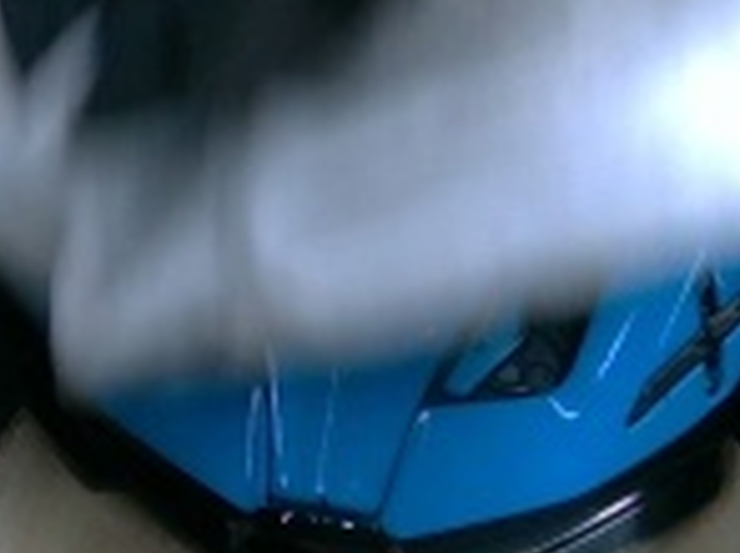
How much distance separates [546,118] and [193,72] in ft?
0.08

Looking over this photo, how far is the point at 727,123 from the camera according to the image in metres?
0.07

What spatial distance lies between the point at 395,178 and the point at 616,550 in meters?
0.05

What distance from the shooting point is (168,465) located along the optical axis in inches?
3.26

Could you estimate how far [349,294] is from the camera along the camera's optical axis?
7.3 centimetres

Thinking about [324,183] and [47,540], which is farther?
[47,540]

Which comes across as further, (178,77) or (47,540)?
(47,540)

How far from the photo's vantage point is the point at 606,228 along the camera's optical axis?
0.238 feet

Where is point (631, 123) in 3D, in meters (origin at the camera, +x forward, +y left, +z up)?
(0.072, -0.017, 0.010)

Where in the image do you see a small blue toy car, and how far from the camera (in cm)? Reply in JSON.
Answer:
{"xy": [460, 414], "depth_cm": 8.3}

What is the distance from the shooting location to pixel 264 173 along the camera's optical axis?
0.245 feet

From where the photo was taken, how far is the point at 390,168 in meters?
0.07

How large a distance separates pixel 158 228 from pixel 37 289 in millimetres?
16

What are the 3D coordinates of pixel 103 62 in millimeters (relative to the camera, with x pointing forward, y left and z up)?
(72, 18, 14)

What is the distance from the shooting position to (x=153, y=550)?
0.10 metres

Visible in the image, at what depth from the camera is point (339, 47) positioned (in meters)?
0.07

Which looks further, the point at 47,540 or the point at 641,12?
the point at 47,540
